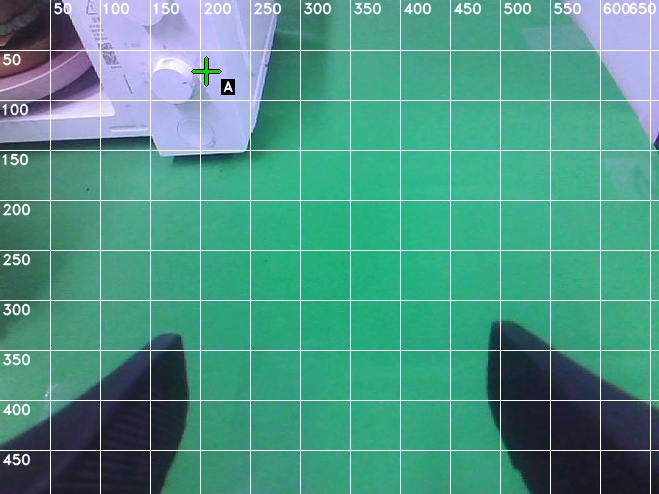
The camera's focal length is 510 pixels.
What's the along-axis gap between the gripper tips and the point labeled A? 37.7 cm
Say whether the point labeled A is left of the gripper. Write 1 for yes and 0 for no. 1
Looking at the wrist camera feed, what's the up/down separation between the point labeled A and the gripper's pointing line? up by 4.5 cm
